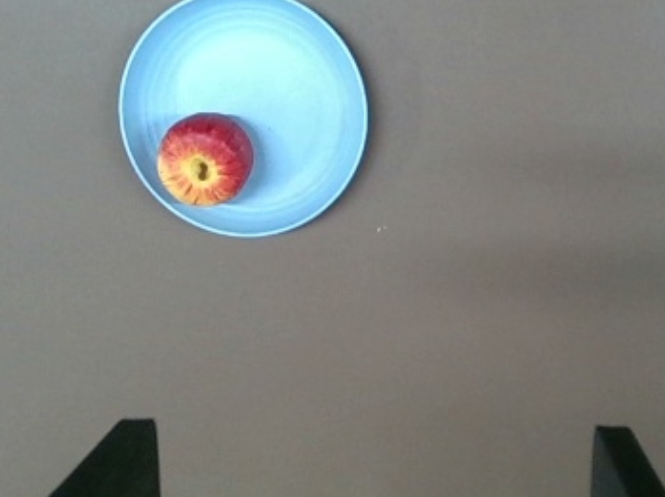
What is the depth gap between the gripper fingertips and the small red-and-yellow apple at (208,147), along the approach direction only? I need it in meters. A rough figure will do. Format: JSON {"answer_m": 0.40}
